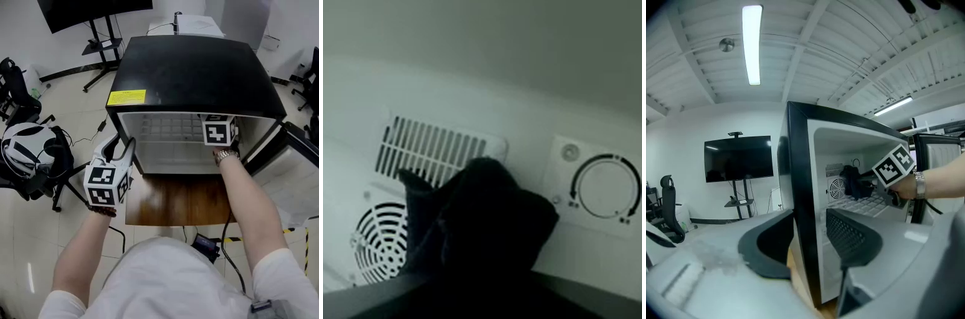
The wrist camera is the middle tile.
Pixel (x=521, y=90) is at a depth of 139 mm.
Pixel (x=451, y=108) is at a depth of 157 mm.
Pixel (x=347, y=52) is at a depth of 163 mm.
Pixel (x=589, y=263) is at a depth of 132 mm.
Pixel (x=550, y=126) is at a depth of 141 mm.
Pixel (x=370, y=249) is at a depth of 161 mm.
